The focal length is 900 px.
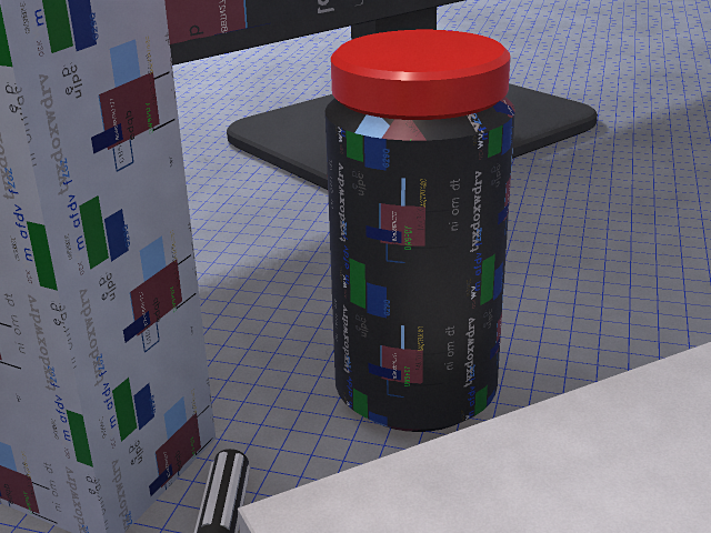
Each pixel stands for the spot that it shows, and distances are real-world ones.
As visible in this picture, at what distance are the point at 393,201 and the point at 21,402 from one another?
131 mm

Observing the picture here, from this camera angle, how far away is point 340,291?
31.9 cm

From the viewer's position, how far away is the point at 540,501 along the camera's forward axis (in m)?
0.267

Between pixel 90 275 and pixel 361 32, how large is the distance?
1.272ft

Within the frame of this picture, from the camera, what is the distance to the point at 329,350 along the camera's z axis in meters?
0.385

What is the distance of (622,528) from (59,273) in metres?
0.172

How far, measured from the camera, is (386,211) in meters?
0.289

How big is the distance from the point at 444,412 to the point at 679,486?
0.277 ft

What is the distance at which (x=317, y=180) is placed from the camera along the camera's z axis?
1.780 ft

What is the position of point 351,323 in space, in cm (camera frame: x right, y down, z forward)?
(-0.1, 2.0, 31.9)

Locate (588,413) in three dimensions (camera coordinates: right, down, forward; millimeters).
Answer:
(78, 49, 304)

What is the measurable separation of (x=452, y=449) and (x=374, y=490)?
0.103ft

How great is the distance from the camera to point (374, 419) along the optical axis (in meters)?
0.331

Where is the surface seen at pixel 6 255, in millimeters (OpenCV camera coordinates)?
(-96, -3, 243)

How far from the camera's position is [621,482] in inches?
10.77

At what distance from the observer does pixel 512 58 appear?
2.599ft

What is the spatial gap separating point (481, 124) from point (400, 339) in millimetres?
79

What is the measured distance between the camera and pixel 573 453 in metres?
0.286
